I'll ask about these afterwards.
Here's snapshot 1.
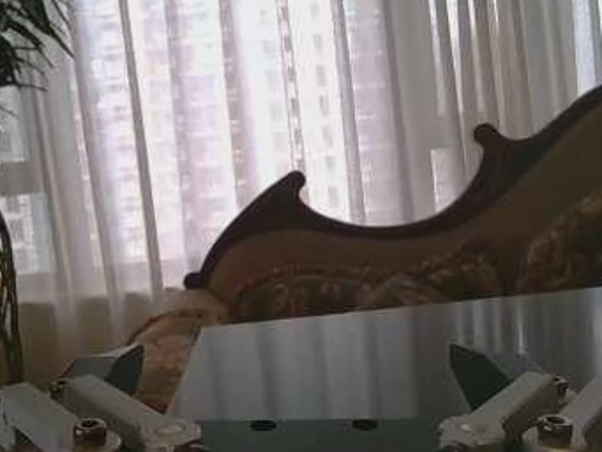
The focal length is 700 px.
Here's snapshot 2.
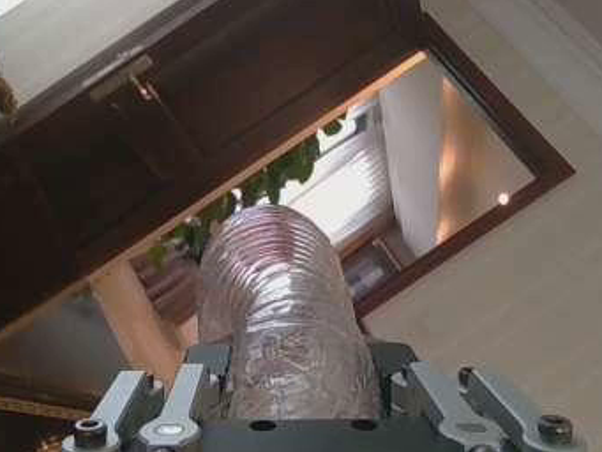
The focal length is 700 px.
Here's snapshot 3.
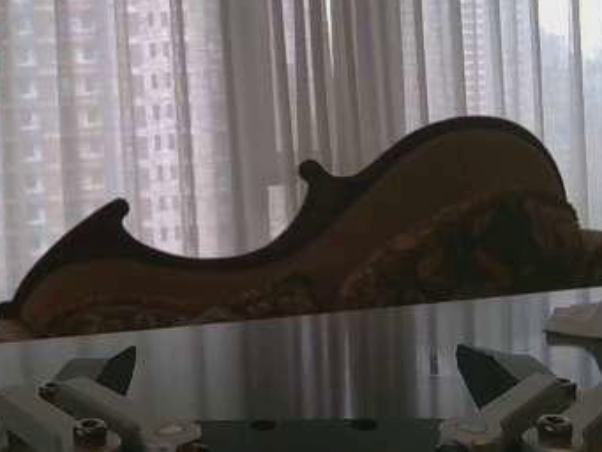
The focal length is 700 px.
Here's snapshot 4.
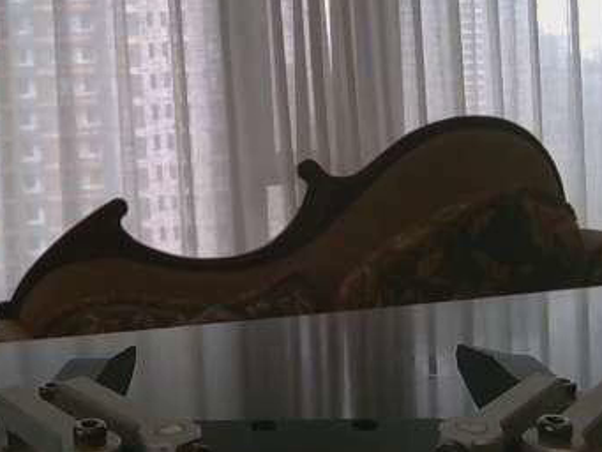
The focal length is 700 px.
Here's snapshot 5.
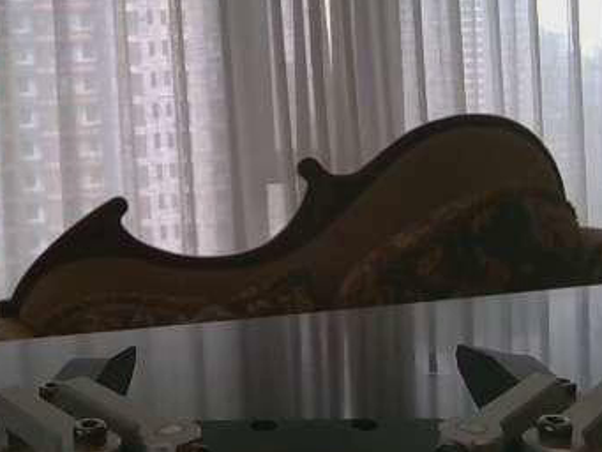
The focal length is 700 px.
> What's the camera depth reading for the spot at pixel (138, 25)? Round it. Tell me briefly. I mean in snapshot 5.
Somewhere near 2.4 m.
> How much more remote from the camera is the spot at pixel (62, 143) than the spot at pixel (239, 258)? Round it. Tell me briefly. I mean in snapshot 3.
Roughly 0.4 m farther from the camera.
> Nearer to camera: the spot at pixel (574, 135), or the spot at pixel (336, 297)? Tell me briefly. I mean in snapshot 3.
Should be the spot at pixel (336, 297).
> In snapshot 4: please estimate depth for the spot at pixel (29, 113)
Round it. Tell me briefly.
Around 2.3 m.
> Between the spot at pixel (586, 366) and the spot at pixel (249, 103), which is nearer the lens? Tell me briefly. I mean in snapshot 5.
The spot at pixel (586, 366) is closer to the camera.
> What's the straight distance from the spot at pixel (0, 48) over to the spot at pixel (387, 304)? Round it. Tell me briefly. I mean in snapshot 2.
Estimated: 1.6 m.
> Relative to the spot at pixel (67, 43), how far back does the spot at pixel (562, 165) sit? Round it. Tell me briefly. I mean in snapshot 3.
Depth difference is 0.5 m.
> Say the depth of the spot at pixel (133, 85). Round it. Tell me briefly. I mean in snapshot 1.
About 2.5 m.
